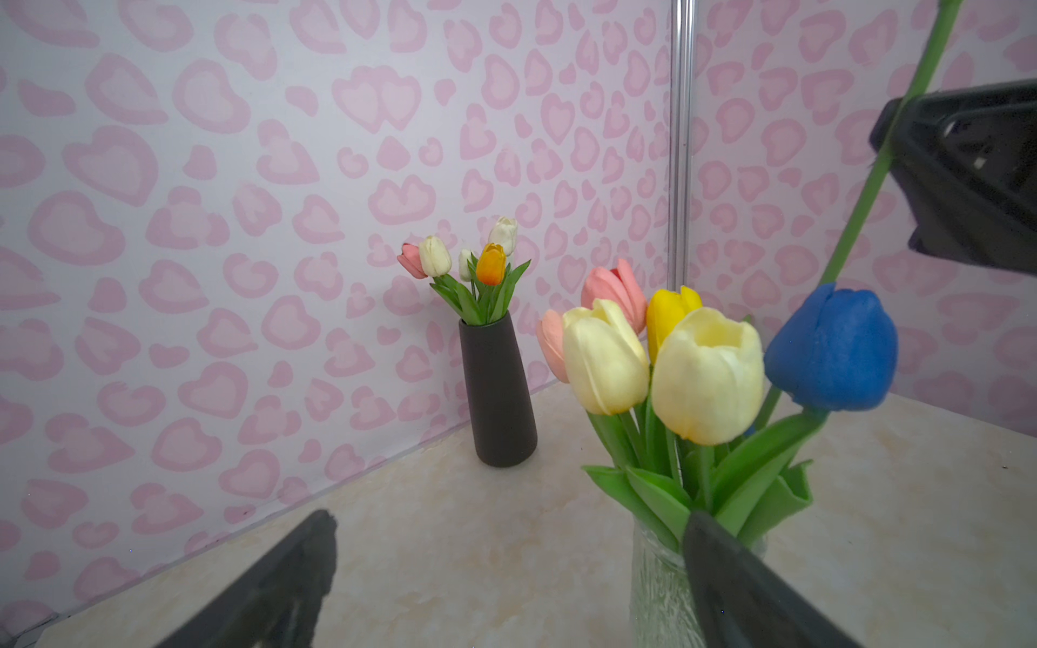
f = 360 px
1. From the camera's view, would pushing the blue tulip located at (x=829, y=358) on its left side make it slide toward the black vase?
No
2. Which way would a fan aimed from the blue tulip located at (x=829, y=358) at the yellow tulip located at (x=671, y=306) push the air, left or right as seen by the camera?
Left
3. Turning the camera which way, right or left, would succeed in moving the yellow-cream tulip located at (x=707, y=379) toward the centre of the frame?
Right
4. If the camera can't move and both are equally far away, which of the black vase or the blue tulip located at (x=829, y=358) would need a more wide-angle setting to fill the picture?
The black vase
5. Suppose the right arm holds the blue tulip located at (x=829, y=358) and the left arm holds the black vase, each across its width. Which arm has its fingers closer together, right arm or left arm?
Right arm
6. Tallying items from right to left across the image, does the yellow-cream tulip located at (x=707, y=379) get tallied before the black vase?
Yes
